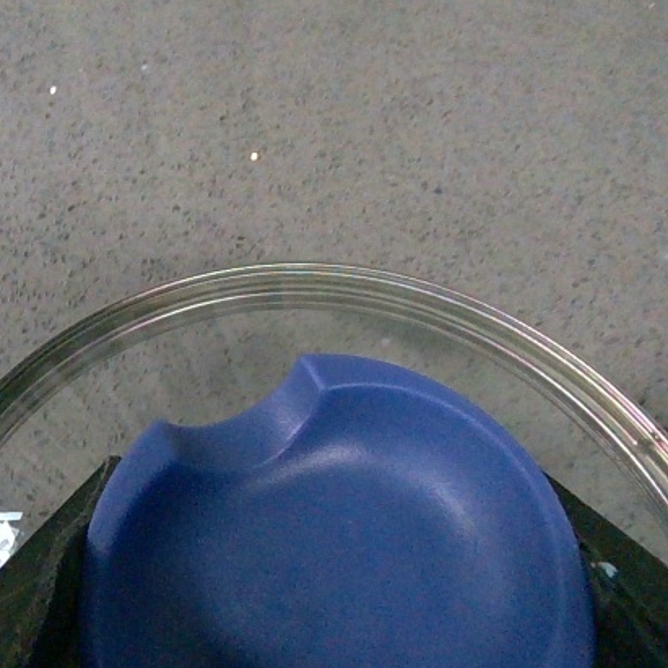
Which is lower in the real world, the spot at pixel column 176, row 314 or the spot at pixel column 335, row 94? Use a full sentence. Of the spot at pixel column 176, row 314 and the spot at pixel column 335, row 94, the spot at pixel column 335, row 94 is lower.
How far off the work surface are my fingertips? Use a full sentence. To bring its tips level with the work surface, the hand must descend 7.3 centimeters.
